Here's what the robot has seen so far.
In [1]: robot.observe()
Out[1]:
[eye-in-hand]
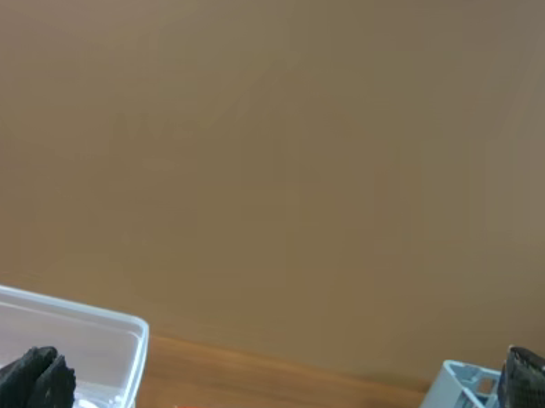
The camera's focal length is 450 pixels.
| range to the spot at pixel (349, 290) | 66 centimeters. |
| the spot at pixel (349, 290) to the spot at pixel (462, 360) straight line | 24 centimeters. |
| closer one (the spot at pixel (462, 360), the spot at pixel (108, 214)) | The spot at pixel (108, 214). |
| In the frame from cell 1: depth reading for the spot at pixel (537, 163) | 64 centimeters. |
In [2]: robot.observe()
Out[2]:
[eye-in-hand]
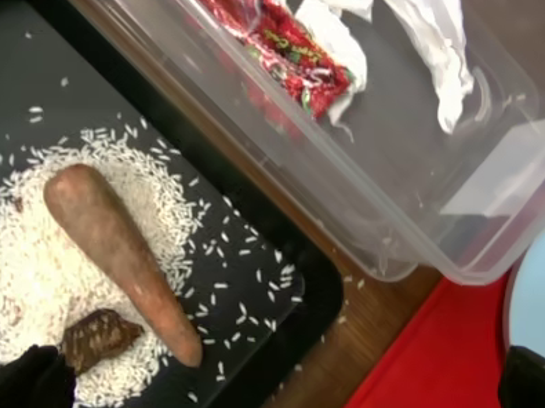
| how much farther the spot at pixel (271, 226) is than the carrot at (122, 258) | 4 centimeters. |
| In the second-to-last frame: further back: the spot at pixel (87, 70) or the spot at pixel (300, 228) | The spot at pixel (300, 228). |
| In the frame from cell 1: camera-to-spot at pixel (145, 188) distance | 60 centimeters. |
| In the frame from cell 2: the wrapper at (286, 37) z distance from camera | 27 centimeters. |
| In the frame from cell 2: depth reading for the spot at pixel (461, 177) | 30 centimeters. |
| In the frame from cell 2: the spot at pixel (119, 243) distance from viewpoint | 23 centimeters. |
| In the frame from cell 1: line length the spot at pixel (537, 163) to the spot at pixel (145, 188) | 56 centimeters. |
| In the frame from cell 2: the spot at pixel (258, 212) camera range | 27 centimeters. |
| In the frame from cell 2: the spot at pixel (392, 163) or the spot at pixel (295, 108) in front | The spot at pixel (295, 108). |
